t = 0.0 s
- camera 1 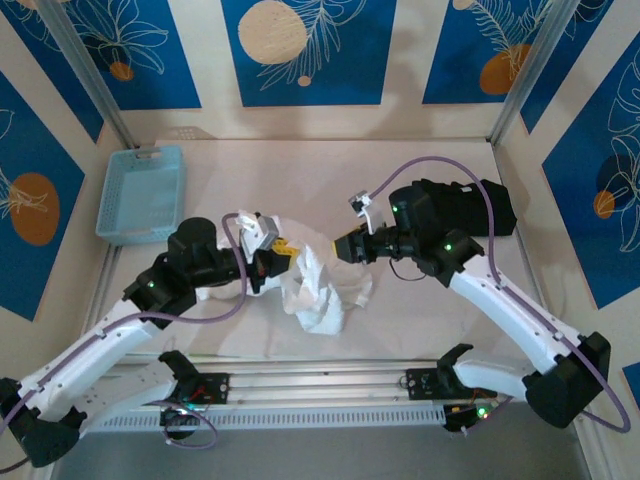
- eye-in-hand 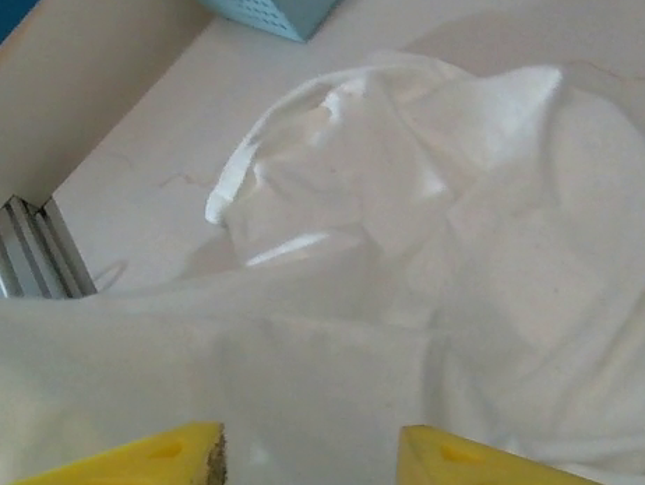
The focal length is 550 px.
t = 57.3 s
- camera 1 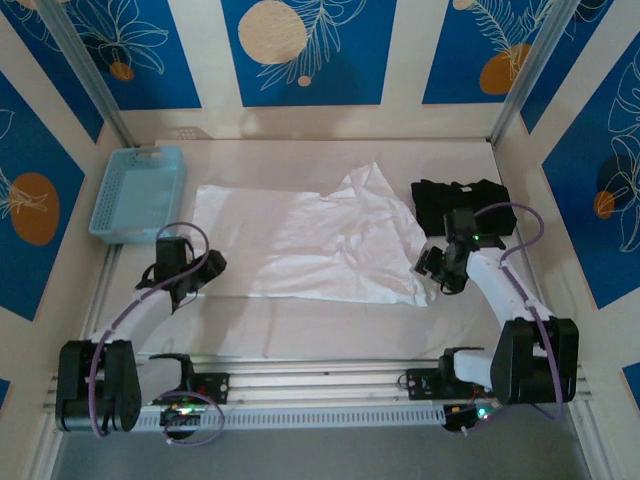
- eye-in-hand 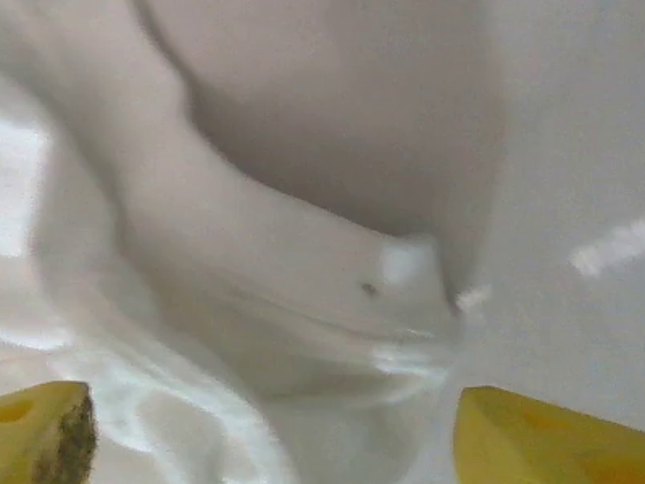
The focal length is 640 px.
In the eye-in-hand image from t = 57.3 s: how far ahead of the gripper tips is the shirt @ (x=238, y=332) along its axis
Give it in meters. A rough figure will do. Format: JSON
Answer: {"result_m": 0.05}
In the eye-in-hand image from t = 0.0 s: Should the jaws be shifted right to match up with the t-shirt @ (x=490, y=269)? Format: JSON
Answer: {"result": true}
